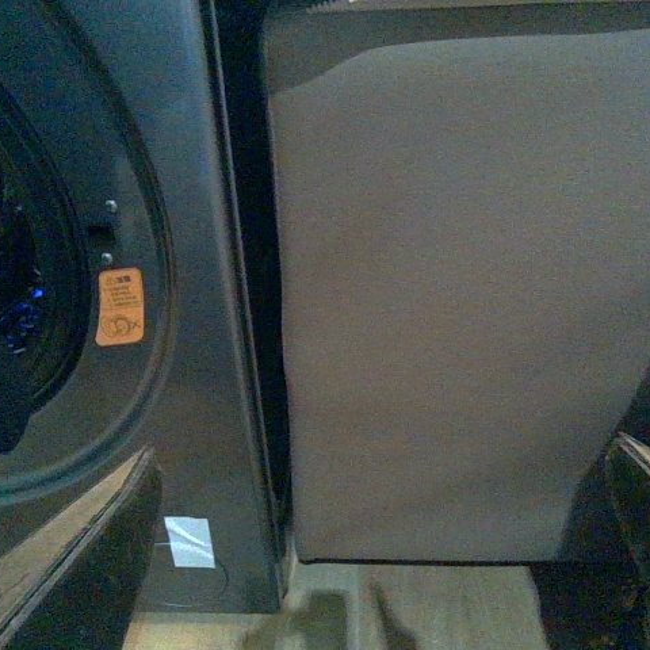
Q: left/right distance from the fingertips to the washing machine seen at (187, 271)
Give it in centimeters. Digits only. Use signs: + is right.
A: -11.0
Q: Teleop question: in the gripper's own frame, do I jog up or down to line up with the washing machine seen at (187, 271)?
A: down
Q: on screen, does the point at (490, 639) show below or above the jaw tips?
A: below
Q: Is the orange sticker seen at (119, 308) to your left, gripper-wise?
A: yes
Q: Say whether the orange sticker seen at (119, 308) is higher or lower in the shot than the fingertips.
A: higher
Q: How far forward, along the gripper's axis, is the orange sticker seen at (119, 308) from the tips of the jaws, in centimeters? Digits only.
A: 28.3
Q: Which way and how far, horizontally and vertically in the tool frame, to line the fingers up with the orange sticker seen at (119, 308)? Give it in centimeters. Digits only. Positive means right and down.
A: [-16.6, 11.8]
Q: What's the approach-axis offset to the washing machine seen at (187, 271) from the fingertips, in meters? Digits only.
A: 0.279
